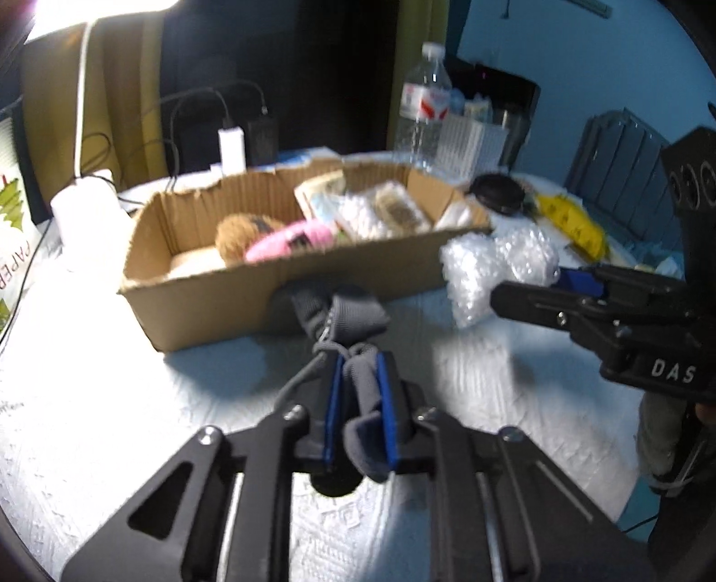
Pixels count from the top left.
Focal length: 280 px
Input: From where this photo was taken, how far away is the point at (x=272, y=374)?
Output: I'd say 16.1 centimetres.
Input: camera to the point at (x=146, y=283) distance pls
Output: 10.7 centimetres or so.
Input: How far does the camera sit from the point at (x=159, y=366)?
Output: Looks like 14.7 centimetres.
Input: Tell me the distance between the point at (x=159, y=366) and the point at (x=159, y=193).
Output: My estimate is 14.2 centimetres.
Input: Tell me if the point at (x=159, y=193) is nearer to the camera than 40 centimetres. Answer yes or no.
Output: yes
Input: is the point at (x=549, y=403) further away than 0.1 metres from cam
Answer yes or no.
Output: yes
